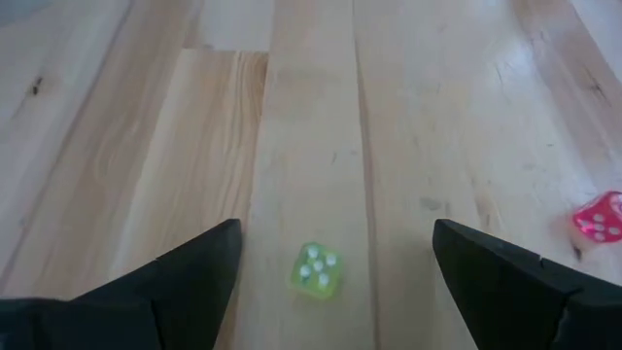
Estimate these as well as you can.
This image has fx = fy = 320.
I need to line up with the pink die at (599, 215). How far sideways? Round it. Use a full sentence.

Taken left-right from the claw, the pink die at (599, 215) is located 9 cm to the right.

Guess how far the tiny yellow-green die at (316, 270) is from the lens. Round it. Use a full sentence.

From the viewpoint of this photo, the tiny yellow-green die at (316, 270) is 10 cm away.

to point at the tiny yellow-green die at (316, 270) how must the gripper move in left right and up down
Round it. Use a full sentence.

Centering the claw on the tiny yellow-green die at (316, 270) means moving it 1 cm to the left and 1 cm down.

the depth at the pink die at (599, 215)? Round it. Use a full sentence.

The image puts the pink die at (599, 215) at a depth of 11 cm.

